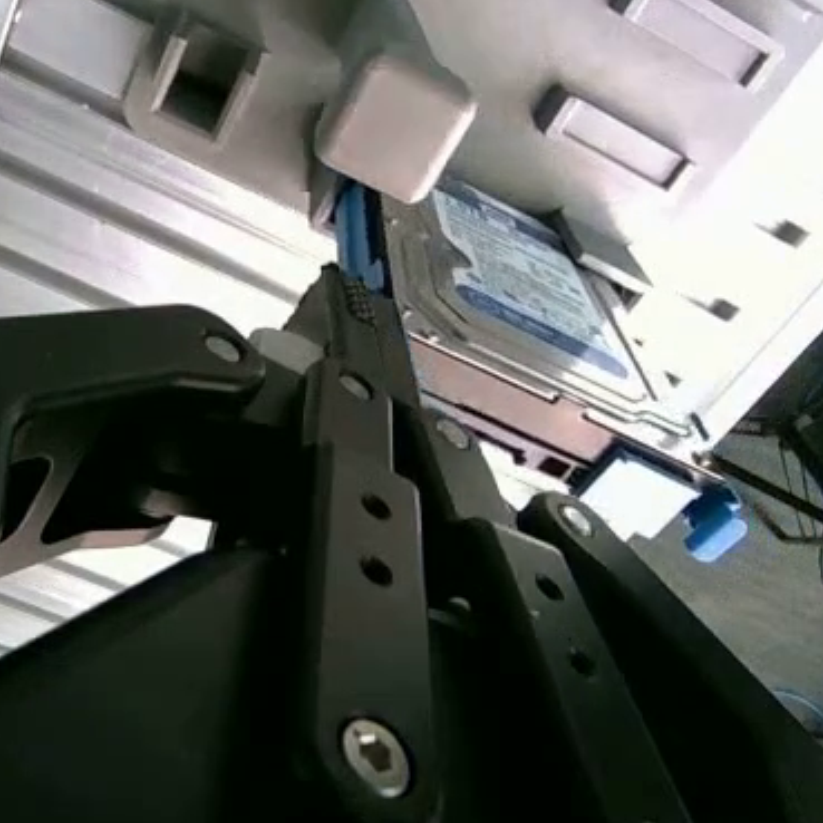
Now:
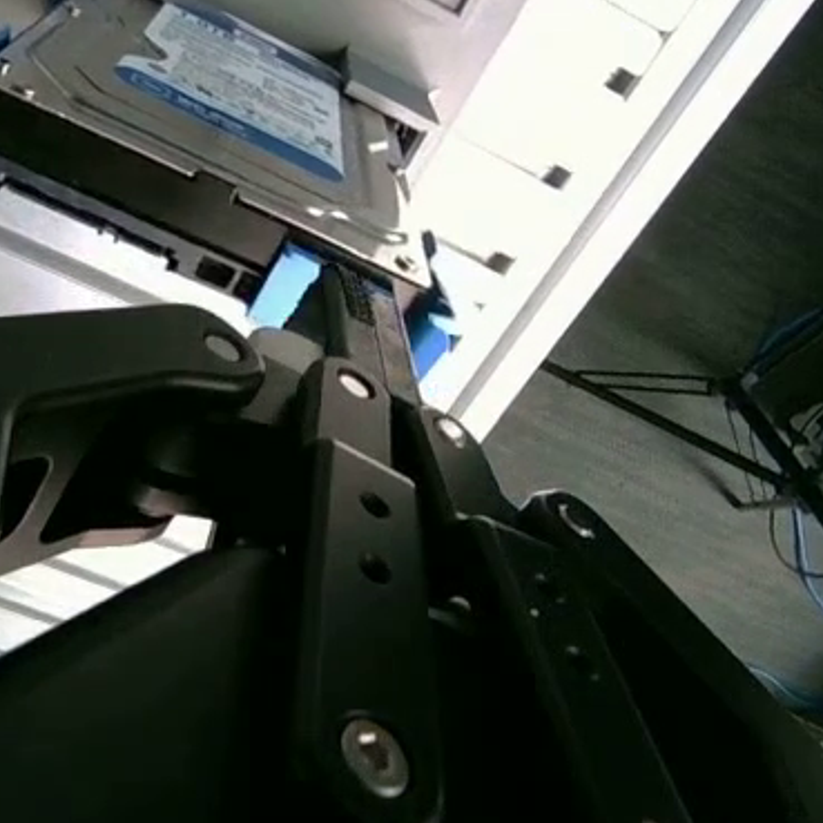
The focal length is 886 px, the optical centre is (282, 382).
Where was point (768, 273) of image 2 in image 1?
hidden
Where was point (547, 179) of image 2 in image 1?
[714, 310]
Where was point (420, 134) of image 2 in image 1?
[637, 295]
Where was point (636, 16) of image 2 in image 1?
[807, 181]
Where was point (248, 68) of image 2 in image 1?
[513, 252]
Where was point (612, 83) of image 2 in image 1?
[778, 233]
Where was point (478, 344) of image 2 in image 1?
hidden
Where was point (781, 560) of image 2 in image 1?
out of view
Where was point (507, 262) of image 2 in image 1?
[675, 380]
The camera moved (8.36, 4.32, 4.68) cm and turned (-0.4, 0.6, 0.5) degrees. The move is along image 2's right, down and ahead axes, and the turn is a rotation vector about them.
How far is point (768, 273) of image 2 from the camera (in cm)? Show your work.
Same point in image 1: hidden, so can't triangulate
Depth by eye ≈ 121.4 cm
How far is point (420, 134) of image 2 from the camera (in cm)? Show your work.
Same point in image 1: (637, 295)
Lens distortion: small
With the camera's turn undone = (637, 295) rotated by (0.4, -0.6, -0.5) degrees = (626, 286)
Shift in x = 626 − 420 = 206 px
Pixels from centre = 626 − 282 = 344 px
Depth = (focal length × move right − pixels from centre × move ahead) / shift = (886 × 8.36 − 344 × 4.68) / 206 = (7406.96 − 1609.92) / 206 = 5797.04 / 206 = 28.1 cm
